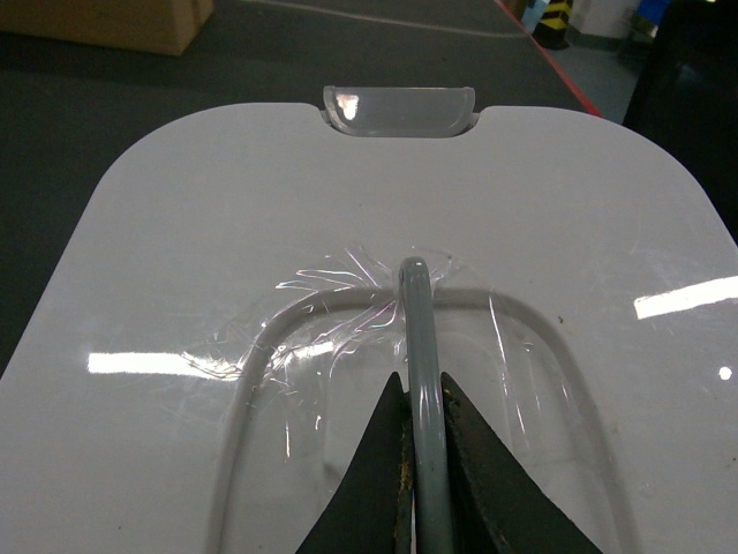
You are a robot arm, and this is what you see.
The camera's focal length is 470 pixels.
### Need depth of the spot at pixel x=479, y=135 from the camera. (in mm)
194 millimeters

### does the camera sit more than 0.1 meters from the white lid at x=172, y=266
yes

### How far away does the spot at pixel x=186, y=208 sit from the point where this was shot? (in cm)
16.1 centimeters

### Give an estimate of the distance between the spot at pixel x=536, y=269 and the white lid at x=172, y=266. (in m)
0.117 meters

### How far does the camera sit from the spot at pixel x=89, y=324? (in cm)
13.3 centimeters

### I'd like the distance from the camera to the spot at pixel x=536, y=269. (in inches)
6.0 inches

